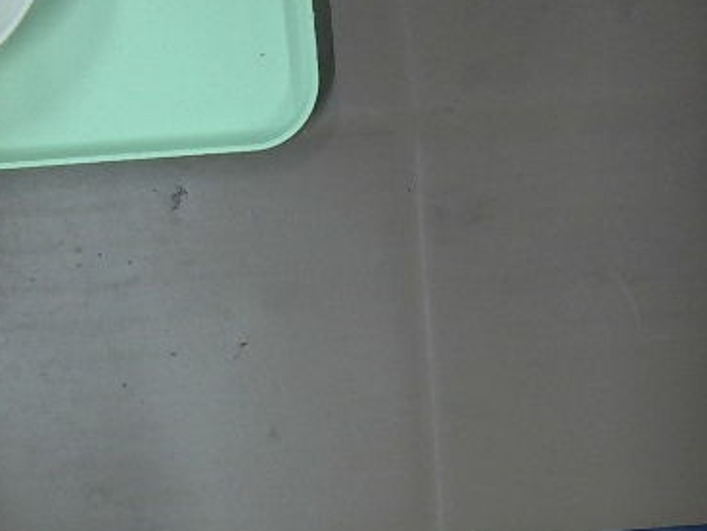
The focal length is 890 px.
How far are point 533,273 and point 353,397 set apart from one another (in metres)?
0.12

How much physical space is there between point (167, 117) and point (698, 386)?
307 millimetres

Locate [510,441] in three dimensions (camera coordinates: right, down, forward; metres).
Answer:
(0.085, 0.095, 0.473)

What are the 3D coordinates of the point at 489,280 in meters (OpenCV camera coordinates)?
(0.070, 0.008, 0.456)

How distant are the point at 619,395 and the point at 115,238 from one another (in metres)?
0.28

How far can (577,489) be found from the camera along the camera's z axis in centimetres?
47.7

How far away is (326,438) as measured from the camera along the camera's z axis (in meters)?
0.47

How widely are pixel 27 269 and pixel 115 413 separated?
0.09 m

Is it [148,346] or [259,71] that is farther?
[148,346]

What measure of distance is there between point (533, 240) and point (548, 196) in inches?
0.93

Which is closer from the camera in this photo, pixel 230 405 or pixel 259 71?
pixel 259 71

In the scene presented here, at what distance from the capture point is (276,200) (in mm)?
451

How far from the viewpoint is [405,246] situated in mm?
454

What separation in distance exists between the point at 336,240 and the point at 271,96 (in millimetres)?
77

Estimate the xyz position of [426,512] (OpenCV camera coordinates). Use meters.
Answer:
(0.040, 0.136, 0.482)

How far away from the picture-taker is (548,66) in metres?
0.43

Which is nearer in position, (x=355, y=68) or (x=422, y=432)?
(x=355, y=68)

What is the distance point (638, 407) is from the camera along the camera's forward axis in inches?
18.37

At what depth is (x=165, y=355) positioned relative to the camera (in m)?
0.47

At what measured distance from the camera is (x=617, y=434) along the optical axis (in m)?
0.47

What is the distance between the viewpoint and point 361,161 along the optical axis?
0.45 metres
